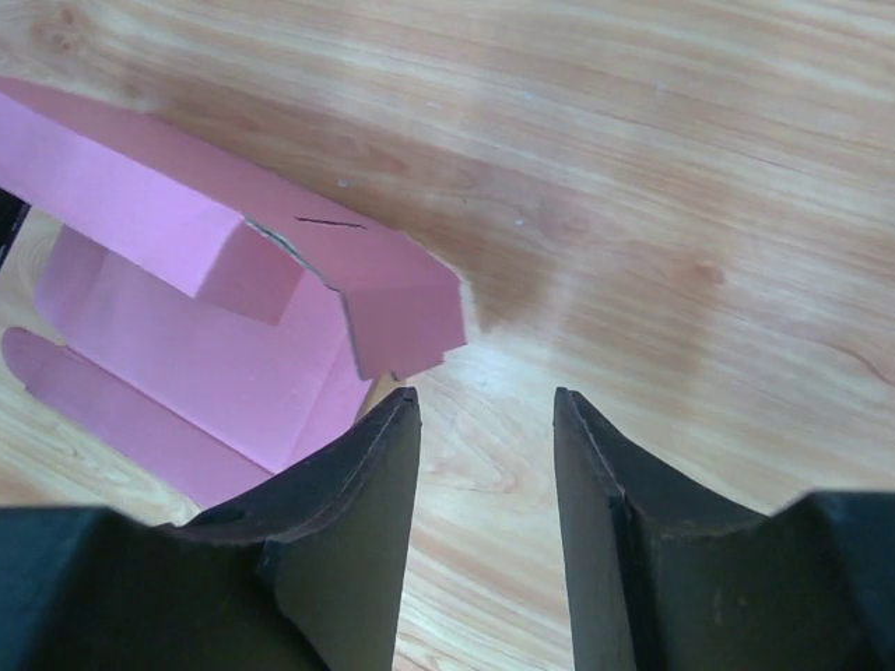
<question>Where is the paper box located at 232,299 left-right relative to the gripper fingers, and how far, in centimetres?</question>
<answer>left: 6.1 centimetres</answer>
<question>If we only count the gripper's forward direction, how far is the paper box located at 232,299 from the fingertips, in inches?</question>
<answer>approx. 1.0 inches</answer>
